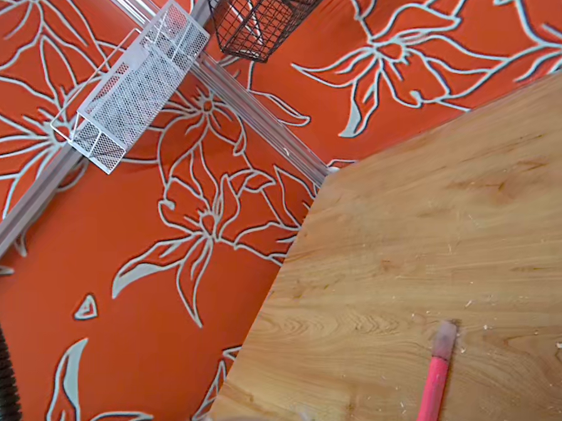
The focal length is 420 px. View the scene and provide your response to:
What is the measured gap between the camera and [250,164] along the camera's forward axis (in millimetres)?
881

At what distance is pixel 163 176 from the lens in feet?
2.551

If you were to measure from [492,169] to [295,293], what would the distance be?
0.341 m

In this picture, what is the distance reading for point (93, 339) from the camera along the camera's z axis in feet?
2.179

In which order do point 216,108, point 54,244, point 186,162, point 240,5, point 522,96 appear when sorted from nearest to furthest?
point 522,96 < point 54,244 < point 240,5 < point 186,162 < point 216,108

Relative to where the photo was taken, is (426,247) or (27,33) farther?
(27,33)

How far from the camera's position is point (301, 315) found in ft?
2.145

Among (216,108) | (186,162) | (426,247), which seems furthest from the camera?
(216,108)

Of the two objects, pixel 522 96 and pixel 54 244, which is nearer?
pixel 522 96

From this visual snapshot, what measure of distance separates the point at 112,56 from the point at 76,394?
22.08 inches

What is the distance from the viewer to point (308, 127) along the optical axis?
2.854 feet

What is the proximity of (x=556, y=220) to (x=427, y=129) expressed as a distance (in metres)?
0.355

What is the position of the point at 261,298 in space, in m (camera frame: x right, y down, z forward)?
(-0.043, 0.165, 0.839)

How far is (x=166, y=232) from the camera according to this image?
0.762 meters

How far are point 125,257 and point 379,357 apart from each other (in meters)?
0.457

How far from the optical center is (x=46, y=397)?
24.23 inches

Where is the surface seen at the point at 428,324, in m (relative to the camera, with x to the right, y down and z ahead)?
(0.149, 0.110, 0.448)

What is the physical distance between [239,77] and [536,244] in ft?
2.031

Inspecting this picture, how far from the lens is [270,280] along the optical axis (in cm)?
85.7

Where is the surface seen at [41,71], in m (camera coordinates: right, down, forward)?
(-0.418, -0.227, 0.697)

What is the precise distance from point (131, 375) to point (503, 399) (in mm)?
557

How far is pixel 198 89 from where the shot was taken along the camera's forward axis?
85.1 centimetres

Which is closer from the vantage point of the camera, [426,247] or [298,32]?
[426,247]
